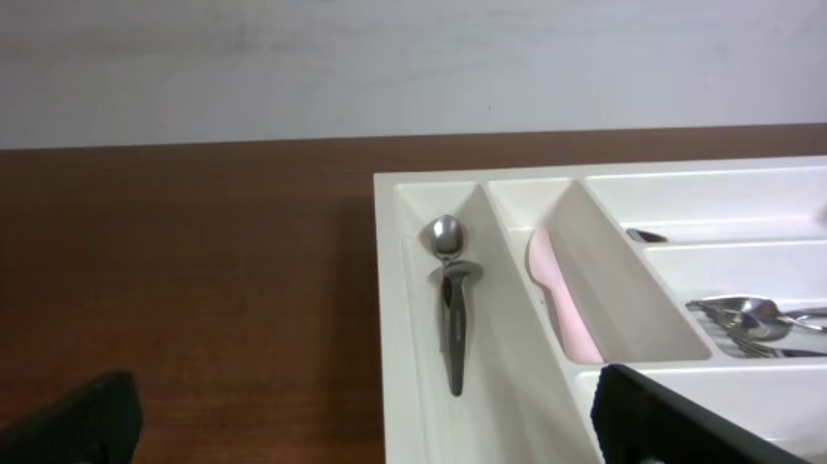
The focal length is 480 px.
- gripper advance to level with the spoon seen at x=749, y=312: 19 cm
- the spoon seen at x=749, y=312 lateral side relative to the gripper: right
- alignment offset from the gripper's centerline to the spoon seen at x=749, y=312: right: 25 cm, down: 12 cm
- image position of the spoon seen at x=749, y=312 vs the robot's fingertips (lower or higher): higher
